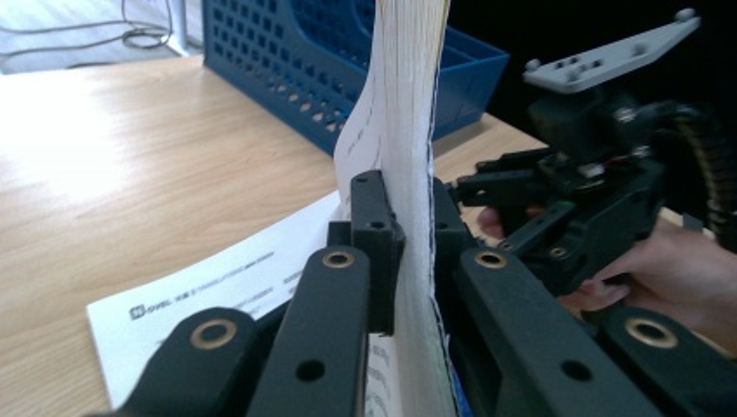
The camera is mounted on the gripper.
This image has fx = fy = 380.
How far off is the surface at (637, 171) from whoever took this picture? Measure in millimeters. 190
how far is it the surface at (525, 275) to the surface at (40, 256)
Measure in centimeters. 26.0
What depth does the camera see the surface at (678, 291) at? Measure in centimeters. 20.8
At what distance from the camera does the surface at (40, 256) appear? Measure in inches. 8.4
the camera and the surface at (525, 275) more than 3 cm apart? Yes
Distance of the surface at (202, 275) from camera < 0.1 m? No
